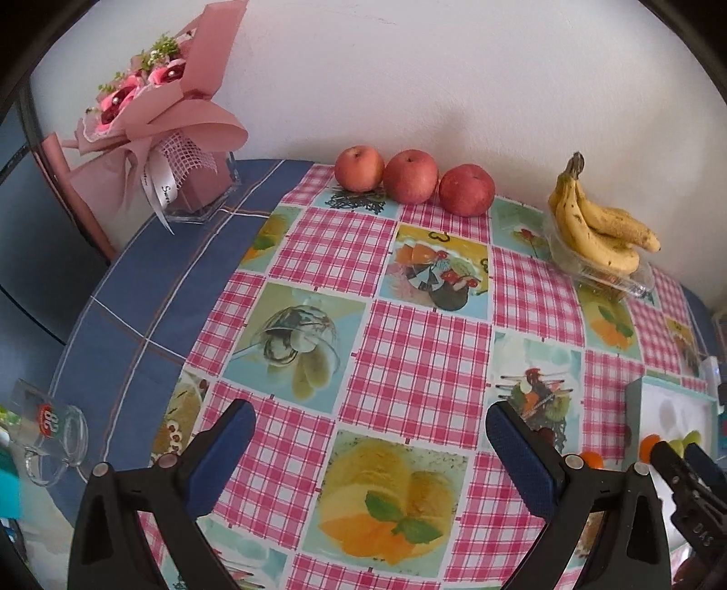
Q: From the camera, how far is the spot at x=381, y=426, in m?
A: The spot at x=381, y=426 sits about 0.217 meters away.
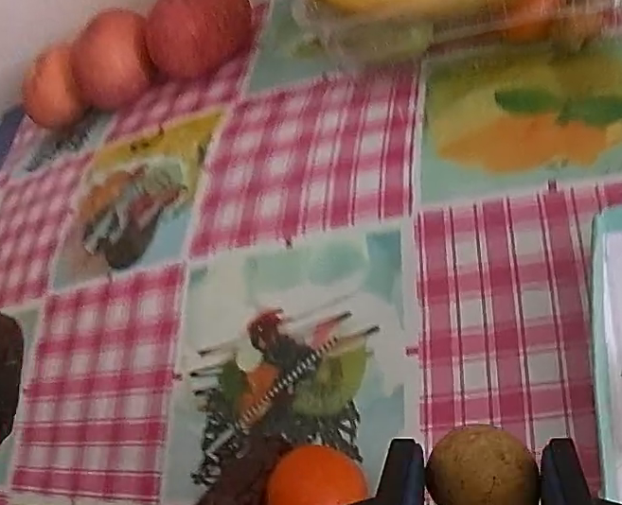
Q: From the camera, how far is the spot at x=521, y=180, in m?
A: The spot at x=521, y=180 sits about 0.233 meters away.
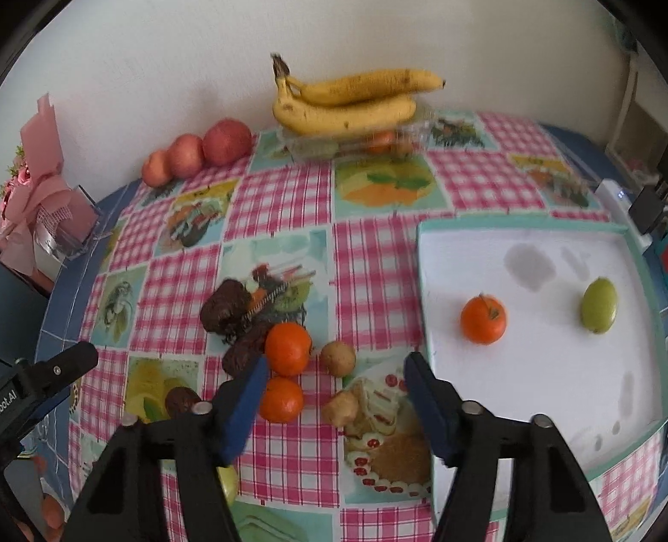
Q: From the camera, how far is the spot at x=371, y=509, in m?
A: The spot at x=371, y=509 sits about 0.125 meters away.
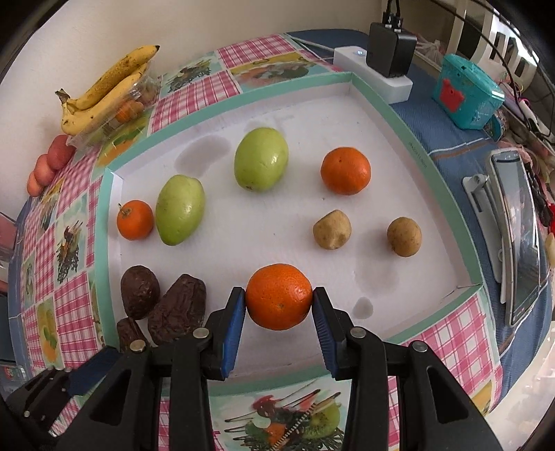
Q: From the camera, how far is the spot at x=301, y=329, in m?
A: The spot at x=301, y=329 sits about 0.132 meters away.
